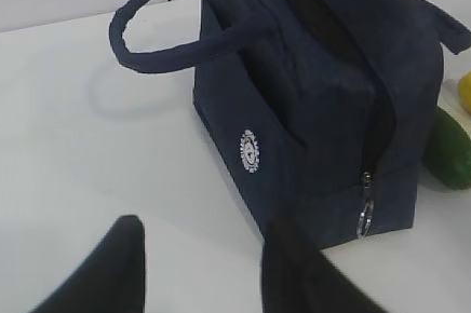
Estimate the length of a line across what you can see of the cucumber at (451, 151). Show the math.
True span ≈ 4.6 cm
Opposite edges: (431, 172), (468, 135)
Span in pixels = √((468 - 431)² + (172 - 135)²) = 52 px
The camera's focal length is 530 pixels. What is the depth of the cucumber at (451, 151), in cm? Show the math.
Distance from the camera = focal length × true span / span in pixels = 530 × 4.6 / 52 = 46.9 cm
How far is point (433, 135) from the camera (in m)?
0.485
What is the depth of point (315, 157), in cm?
35.5
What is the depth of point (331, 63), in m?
0.341
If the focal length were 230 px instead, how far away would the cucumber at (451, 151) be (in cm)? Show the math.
Distance from the camera = focal length × true span / span in pixels = 230 × 4.6 / 52 = 20.3 cm
